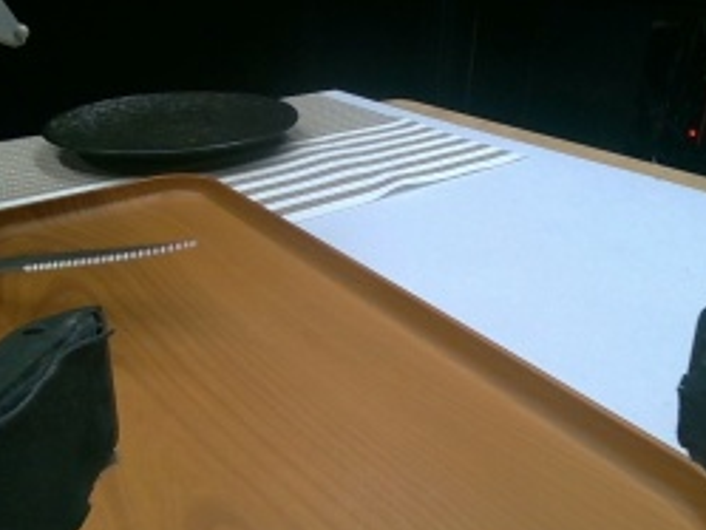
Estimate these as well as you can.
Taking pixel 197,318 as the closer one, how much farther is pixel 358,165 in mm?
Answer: 207 millimeters
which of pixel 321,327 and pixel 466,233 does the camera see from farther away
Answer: pixel 466,233
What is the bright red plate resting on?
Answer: The plate is not red but black or very dark, and it rests on a striped mat or cloth.
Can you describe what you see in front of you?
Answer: A brown wood-grain tray with a serrated blade over it is in the foreground, with a dark round plate on a striped mat and a white surface behind it.
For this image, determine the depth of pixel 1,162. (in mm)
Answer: 484 millimeters
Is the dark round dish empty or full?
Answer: It looks empty.
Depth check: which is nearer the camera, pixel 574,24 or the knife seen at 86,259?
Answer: the knife seen at 86,259
